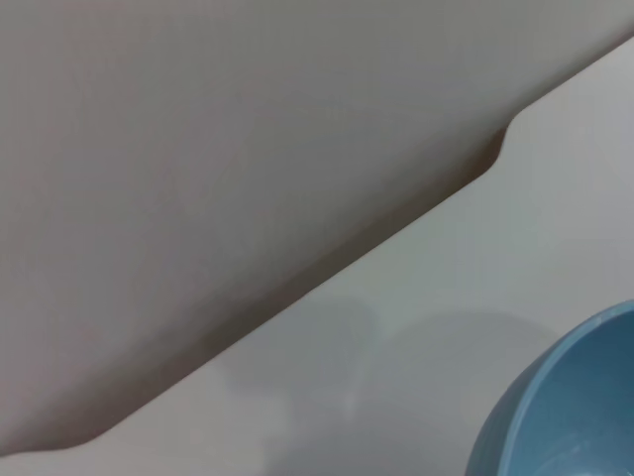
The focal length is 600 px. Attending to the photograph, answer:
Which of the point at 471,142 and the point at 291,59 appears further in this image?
the point at 471,142

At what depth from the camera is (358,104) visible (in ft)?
1.051

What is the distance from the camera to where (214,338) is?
1.321ft

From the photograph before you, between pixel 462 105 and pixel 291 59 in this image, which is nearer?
pixel 291 59

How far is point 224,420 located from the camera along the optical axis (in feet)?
1.115

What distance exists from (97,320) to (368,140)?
179 mm

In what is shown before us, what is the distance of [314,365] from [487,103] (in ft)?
0.696

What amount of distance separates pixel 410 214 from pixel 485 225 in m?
0.074

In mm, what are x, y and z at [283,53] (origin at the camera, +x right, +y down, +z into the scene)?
(-11, -80, 259)

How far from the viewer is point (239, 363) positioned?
1.171 feet

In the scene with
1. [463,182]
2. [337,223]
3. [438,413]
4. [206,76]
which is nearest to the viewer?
[206,76]

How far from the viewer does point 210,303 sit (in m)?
0.370

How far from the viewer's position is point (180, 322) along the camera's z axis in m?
0.363

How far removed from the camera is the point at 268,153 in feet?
0.990

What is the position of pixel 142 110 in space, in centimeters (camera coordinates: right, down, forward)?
(-6.5, -5.0, 23.5)

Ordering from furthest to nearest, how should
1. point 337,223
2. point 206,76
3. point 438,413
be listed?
point 337,223 → point 438,413 → point 206,76

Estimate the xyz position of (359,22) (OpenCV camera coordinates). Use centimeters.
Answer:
(2.2, -9.9, 27.6)

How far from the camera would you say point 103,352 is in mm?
336

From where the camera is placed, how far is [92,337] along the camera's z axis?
320mm

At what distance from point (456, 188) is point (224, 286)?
0.692 ft

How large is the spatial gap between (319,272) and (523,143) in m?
0.169

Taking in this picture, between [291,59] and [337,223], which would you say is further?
[337,223]

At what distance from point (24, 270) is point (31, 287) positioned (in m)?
0.013
